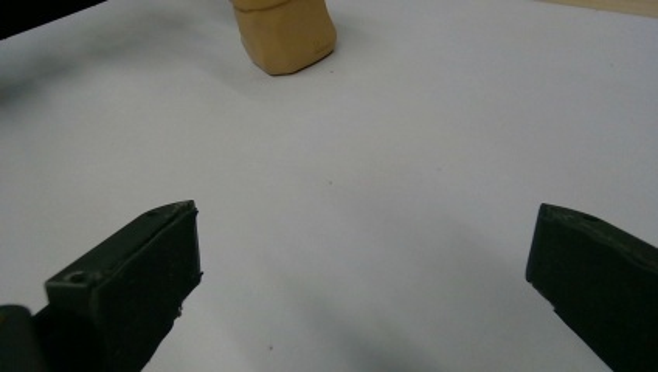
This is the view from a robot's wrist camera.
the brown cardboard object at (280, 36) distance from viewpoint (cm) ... 27.0
